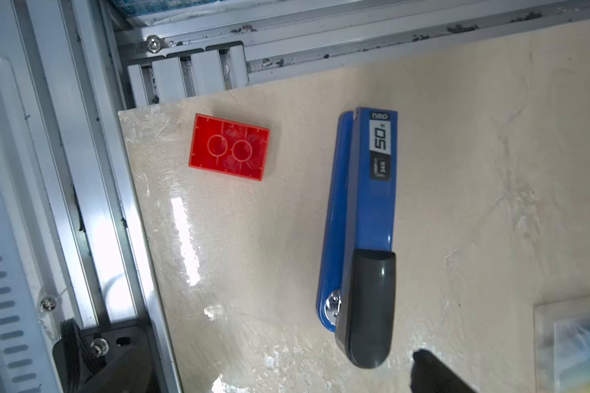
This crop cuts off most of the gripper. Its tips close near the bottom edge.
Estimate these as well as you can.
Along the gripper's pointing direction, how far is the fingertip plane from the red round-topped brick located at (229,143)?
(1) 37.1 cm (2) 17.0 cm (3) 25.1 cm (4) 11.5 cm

4

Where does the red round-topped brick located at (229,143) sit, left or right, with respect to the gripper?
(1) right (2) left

2

